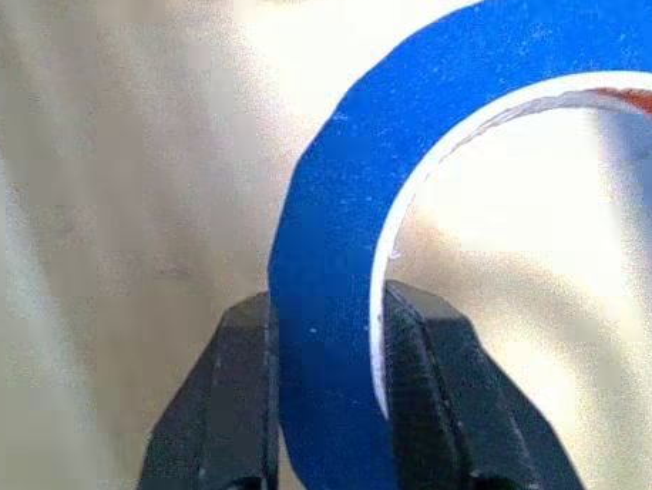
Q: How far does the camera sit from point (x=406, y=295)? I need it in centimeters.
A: 9.2
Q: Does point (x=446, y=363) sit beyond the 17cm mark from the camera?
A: no
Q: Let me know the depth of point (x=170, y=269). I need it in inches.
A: 5.8
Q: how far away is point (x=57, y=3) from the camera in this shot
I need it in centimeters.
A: 14.8
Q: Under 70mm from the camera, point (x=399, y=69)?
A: no
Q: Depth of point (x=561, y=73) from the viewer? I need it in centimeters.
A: 10.6
